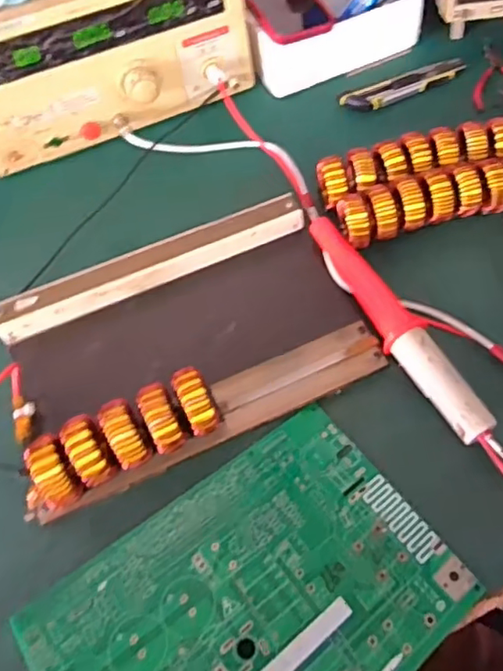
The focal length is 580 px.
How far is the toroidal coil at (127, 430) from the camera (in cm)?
44.0
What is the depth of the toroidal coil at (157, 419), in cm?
44.6
